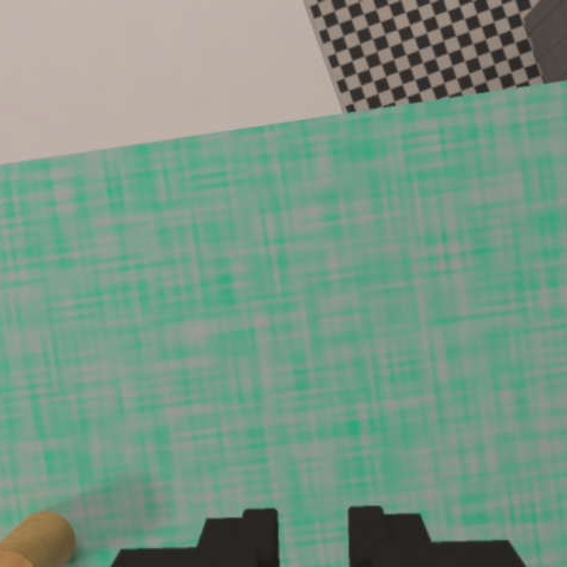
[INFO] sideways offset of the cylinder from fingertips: Left by 9.8 cm.
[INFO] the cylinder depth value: 25.1 cm.
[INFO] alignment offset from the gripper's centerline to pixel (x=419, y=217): Right by 4.1 cm; up by 7.0 cm.
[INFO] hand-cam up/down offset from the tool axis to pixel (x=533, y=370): Up by 1.3 cm.
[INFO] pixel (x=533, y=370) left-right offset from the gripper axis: Right by 8.5 cm.
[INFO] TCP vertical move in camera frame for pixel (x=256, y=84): Up.
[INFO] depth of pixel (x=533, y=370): 26.7 cm.
